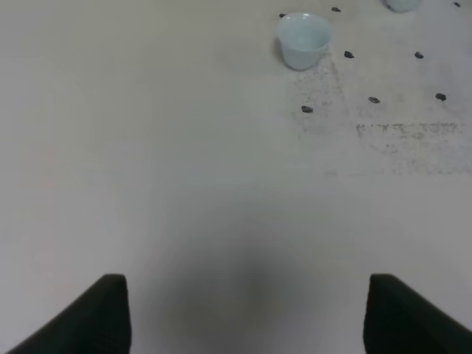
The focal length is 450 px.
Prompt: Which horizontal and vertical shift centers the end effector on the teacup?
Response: right by 6.6 centimetres, then up by 2.5 centimetres

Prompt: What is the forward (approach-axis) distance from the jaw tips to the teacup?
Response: 39.3 centimetres

